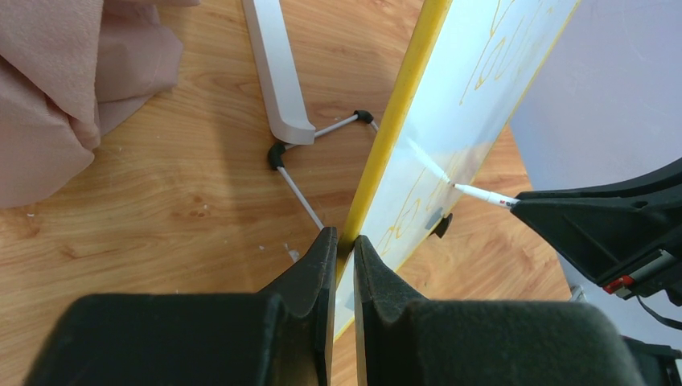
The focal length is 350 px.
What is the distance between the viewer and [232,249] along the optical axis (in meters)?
0.247

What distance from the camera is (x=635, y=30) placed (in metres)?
0.630

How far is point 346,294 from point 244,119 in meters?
0.183

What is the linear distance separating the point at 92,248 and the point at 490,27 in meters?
0.228

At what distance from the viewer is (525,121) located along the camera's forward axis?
0.770m

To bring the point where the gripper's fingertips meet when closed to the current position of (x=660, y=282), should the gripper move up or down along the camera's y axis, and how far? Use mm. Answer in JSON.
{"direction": "down", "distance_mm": 40}

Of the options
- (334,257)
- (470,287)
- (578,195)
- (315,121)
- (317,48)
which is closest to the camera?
(334,257)

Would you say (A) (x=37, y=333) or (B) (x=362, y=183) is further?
(A) (x=37, y=333)

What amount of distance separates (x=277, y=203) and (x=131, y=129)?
0.376 ft

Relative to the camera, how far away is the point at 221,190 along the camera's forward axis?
0.255m

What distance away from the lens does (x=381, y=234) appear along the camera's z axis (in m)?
0.176

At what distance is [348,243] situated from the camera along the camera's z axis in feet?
0.450

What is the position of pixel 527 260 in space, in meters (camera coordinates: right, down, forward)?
(0.308, 0.110, 0.590)

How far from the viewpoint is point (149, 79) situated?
0.214 metres

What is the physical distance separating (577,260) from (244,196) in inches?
10.25

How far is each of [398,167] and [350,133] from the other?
9.75 inches

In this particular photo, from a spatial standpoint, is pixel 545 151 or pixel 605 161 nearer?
pixel 605 161

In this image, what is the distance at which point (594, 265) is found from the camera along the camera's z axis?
258 millimetres

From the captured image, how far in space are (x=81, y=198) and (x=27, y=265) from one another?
1.66 inches

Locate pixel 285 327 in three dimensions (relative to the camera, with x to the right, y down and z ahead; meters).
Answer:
(-0.007, 0.015, 0.039)

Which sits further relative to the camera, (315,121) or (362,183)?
(315,121)

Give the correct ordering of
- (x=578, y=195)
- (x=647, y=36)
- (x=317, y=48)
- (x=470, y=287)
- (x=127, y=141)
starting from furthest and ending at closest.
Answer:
(x=647, y=36)
(x=470, y=287)
(x=317, y=48)
(x=578, y=195)
(x=127, y=141)

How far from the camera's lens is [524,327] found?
33 mm

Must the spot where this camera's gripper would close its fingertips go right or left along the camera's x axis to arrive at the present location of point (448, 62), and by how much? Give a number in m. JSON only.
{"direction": "right", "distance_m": 0.034}

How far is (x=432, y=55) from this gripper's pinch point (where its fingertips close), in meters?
0.081

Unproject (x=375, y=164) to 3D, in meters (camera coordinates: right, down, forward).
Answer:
(0.010, -0.011, 0.119)

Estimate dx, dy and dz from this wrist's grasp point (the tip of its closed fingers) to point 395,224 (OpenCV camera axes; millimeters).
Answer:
(27, -3, 43)
